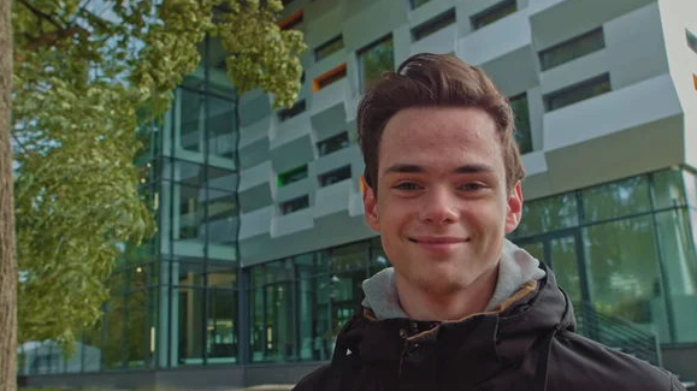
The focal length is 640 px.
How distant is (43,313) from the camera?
9468 millimetres

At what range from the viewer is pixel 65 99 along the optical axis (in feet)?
28.8

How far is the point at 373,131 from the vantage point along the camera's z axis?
4.95ft

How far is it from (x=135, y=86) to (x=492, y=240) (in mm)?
8434

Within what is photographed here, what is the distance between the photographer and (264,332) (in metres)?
21.4

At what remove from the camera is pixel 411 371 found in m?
1.26

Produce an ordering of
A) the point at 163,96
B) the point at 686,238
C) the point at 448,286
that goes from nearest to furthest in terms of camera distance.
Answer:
the point at 448,286 → the point at 163,96 → the point at 686,238

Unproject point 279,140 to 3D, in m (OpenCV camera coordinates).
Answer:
(-2.25, -1.82, 20.92)

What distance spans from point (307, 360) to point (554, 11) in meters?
12.1

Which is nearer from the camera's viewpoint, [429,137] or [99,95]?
[429,137]

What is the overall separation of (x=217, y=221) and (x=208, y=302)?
2.68 m

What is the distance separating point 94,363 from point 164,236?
18.9 feet

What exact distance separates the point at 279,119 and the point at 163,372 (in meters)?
8.89

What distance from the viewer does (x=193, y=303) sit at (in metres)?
20.6

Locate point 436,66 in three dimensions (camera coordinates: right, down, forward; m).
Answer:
(0.20, -0.29, 1.42)

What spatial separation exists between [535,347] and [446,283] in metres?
0.21

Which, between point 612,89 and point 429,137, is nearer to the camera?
point 429,137

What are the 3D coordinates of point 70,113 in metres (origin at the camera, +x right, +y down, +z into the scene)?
(-3.92, -1.15, 8.98)

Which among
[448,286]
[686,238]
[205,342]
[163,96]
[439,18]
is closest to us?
[448,286]

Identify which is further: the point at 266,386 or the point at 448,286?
the point at 266,386

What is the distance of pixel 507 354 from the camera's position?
1.23 m

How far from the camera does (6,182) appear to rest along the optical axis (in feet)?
13.8

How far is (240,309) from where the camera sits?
72.0 feet
